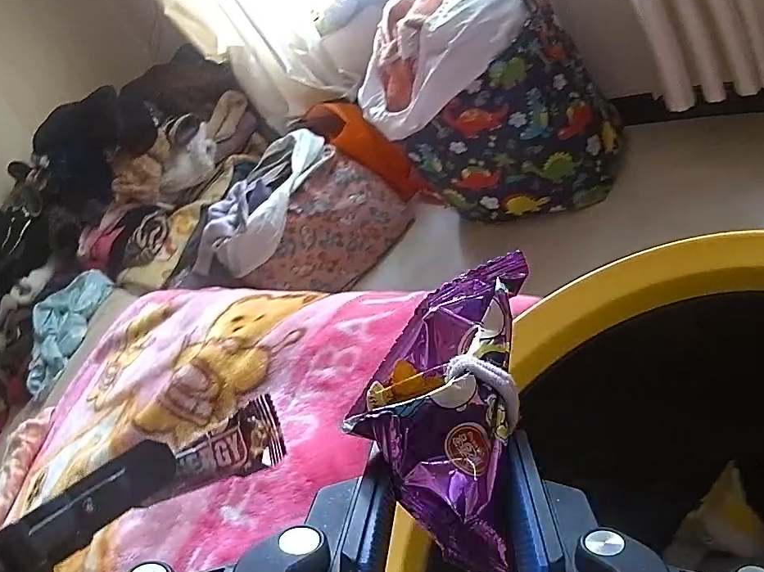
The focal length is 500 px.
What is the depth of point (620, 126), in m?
1.208
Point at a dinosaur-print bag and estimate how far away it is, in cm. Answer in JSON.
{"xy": [529, 137], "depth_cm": 104.7}
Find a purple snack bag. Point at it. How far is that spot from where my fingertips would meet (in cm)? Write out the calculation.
Where the fingertips would meet: pixel (456, 460), depth: about 12.9 cm
Purple snack bag: pixel (438, 429), depth: about 10.5 cm
Forward = object depth - fingertip depth = 10.5 - 12.9 = -2.4 cm
Right of the fingertips: about -0.4 cm
Down from the fingertips: about -1.4 cm
Total distance = sqrt(forward^2 + right^2 + down^2) = sqrt((-2.4)^2 + (-0.4)^2 + (-1.4)^2) = 2.8 cm
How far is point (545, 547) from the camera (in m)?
0.076
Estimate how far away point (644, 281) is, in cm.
22.0
